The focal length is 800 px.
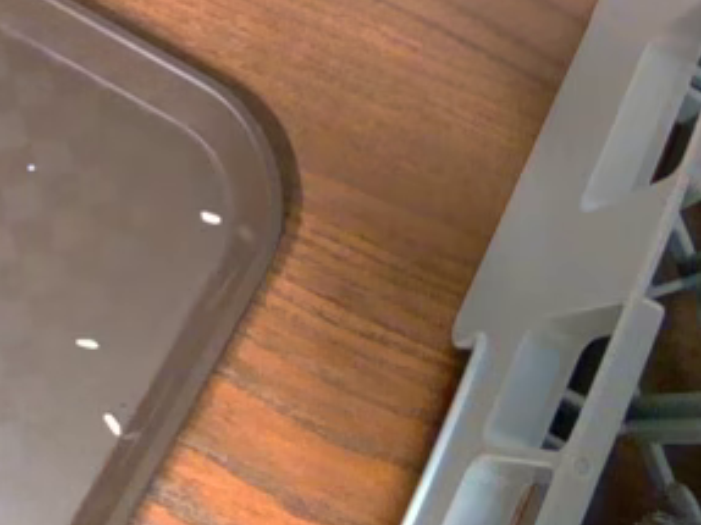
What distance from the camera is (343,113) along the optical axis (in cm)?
28.1

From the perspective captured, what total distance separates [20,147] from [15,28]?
42 mm

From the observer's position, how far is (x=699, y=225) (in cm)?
29.3

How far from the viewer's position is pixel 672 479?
0.257 m

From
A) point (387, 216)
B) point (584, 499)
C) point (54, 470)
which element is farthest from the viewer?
point (387, 216)

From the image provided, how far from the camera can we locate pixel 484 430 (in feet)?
0.678

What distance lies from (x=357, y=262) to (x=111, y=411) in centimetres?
9.5

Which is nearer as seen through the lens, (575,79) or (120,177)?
(120,177)

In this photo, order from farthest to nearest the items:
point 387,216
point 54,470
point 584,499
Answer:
point 387,216, point 54,470, point 584,499

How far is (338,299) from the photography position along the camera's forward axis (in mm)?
266

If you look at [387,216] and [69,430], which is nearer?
[69,430]

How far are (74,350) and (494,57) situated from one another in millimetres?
181

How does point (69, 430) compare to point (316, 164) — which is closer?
point (69, 430)

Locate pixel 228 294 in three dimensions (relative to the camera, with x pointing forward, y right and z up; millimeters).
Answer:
(255, -40, -10)

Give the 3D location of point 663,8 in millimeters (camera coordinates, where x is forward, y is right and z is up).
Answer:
(245, 90, 74)

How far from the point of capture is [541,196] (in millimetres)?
260

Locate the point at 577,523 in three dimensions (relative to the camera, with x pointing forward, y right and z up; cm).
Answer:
(16.3, 4.5, -5.3)

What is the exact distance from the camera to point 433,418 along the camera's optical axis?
0.869ft

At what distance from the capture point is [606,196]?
0.223 meters

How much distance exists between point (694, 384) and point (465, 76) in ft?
0.431

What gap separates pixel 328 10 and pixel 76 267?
128mm

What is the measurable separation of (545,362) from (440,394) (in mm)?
64

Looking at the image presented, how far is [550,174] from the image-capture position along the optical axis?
0.857ft
